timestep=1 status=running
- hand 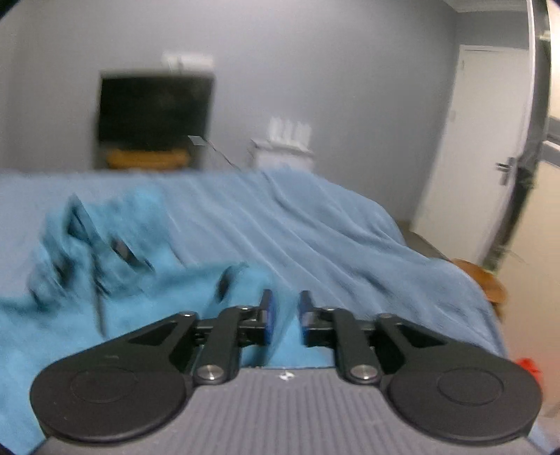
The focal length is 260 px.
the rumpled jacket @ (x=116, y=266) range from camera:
38 centimeters
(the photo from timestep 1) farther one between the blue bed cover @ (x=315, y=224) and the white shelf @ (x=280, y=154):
the white shelf
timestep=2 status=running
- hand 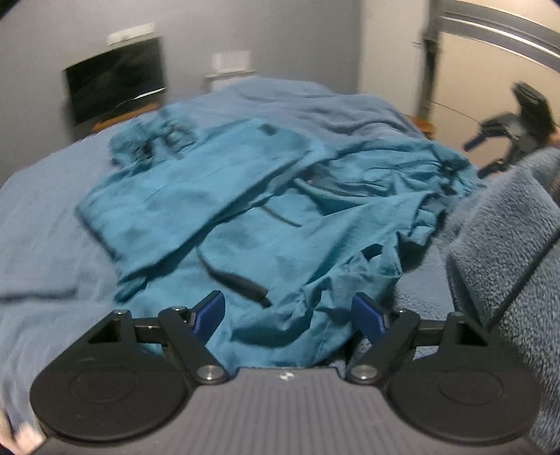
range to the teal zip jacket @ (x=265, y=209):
49 centimeters
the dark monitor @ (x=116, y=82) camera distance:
139 centimeters
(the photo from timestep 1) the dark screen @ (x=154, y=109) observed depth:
143 centimeters
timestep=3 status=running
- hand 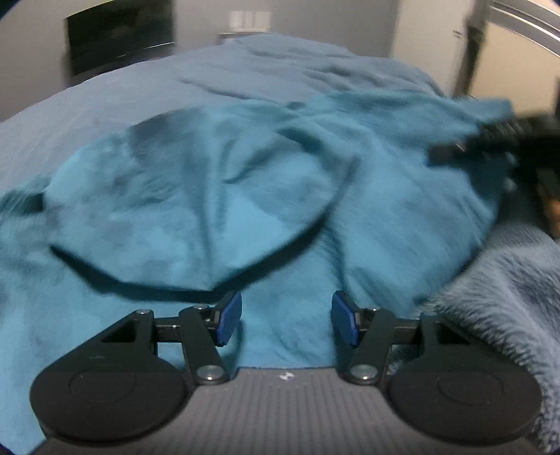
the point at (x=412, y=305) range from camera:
16 centimeters
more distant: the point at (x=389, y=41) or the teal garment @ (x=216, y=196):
the point at (x=389, y=41)
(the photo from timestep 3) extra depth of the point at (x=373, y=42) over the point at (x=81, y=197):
191 centimeters
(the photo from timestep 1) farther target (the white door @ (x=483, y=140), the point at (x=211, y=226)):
the white door @ (x=483, y=140)
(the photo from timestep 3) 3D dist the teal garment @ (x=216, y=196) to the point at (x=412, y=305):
17 centimeters
